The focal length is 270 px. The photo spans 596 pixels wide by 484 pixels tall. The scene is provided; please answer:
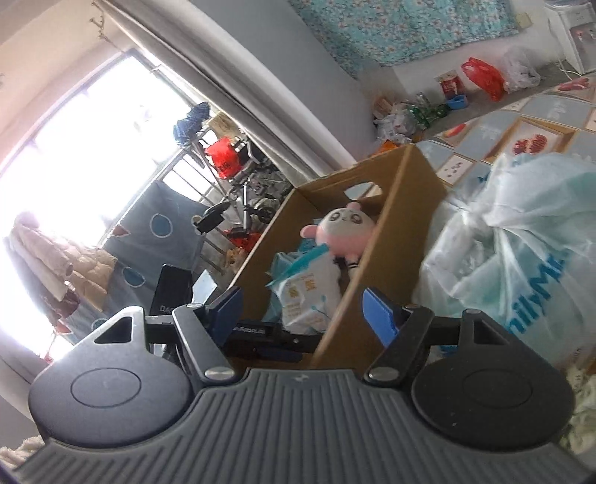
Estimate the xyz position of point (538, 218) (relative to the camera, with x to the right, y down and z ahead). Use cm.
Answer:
(18.5, -0.6, 16.1)

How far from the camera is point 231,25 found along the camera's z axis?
4.147 ft

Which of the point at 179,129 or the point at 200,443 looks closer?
the point at 200,443

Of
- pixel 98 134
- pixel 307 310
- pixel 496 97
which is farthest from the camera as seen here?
pixel 98 134

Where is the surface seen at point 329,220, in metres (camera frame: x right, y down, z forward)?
(0.043, -0.009, 0.450)

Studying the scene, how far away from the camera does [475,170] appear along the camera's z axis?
0.389 meters

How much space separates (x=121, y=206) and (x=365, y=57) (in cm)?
235.1

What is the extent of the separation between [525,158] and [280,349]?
33.2cm

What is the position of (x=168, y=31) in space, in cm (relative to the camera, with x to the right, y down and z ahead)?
(-83.3, -121.6, 127.1)

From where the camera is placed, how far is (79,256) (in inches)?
60.00

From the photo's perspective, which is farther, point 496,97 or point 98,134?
point 98,134

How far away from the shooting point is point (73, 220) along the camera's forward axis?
1870 mm

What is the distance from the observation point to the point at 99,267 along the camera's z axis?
1645mm

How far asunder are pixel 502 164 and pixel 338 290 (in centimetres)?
28.7

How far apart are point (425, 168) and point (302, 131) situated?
1.381 meters

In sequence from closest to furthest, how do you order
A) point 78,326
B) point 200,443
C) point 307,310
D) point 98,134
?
point 200,443 → point 307,310 → point 78,326 → point 98,134

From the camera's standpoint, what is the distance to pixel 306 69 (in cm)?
152.3

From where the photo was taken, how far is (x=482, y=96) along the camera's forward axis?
1287mm

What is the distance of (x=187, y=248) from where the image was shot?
7.655 ft

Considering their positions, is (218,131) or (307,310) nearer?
(307,310)

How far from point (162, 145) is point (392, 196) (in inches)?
105.79

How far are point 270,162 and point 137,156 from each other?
1.412 m

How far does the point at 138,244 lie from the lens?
209.0 cm
